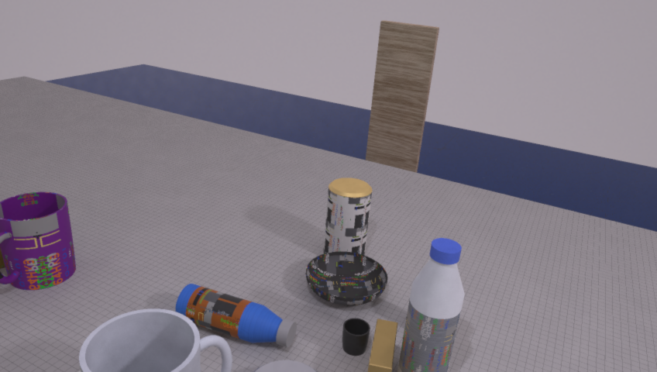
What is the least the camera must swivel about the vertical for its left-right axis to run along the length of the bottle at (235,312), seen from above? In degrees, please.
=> 20°.
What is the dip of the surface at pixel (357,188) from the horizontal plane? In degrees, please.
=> 0°.
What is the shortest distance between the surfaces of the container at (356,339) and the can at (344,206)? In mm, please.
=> 163 mm.
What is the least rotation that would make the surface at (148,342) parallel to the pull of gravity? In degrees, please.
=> 1°.
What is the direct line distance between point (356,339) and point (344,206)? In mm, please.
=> 211 mm.
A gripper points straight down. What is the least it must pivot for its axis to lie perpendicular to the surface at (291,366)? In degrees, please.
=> 0°.
